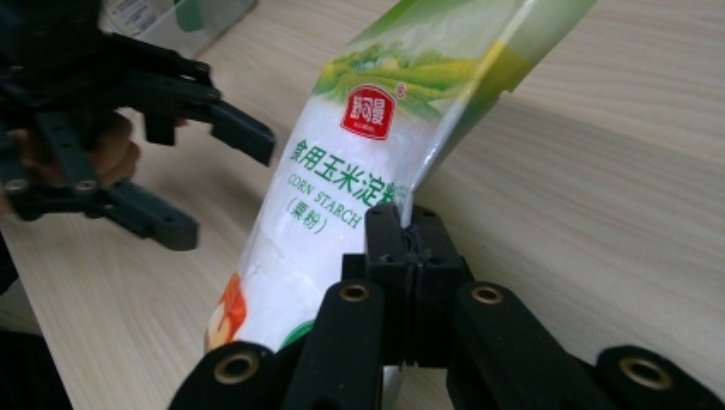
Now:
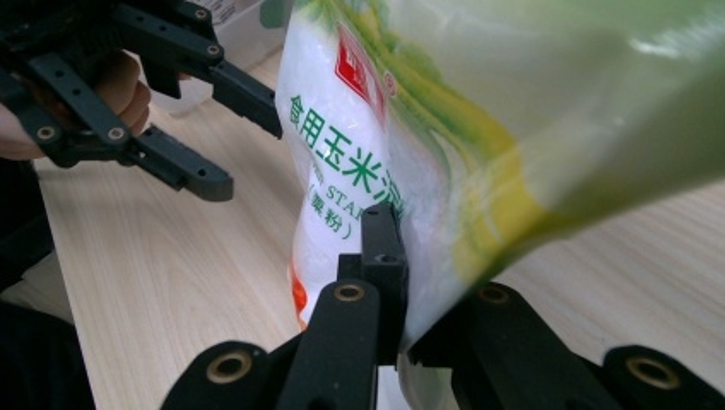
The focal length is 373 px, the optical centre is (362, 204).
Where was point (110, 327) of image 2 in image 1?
[75, 323]
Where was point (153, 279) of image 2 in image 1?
[110, 275]
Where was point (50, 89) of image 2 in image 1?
moved
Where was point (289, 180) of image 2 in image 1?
[226, 170]
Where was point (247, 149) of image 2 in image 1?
[187, 149]
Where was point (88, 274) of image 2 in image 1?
[50, 282]
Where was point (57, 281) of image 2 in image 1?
[29, 301]
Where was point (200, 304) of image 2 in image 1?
[154, 289]
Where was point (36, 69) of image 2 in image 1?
moved
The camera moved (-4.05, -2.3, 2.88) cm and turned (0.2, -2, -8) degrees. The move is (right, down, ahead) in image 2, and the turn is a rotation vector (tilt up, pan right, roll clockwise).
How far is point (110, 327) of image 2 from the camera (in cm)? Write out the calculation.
In image 1: (75, 323)
Lens distortion: small
Without the rotation = (75, 323) rotated by (-0.2, 2, 8) degrees = (82, 282)
Shift in y = 282 - 327 = -45 px
Pixels from centre = 282 - 204 = 78 px
Depth = (focal length * move down - pixels from centre * move ahead) / shift = (373 * (-2.3) - 78 * 2.88) / (-45) = (-857.9 - 224.64) / (-45) = -1082.54 / (-45) = 24.1 cm
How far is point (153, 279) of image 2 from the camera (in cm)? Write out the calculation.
In image 1: (110, 275)
Lens distortion: small
Without the rotation = (110, 275) rotated by (-0.2, 2, 8) degrees = (121, 241)
Shift in y = 241 - 279 = -38 px
Pixels from centre = 241 - 204 = 37 px
Depth = (focal length * move down - pixels from centre * move ahead) / shift = (373 * (-2.3) - 37 * 2.88) / (-38) = (-857.9 - 106.56) / (-38) = -964.46 / (-38) = 25.4 cm
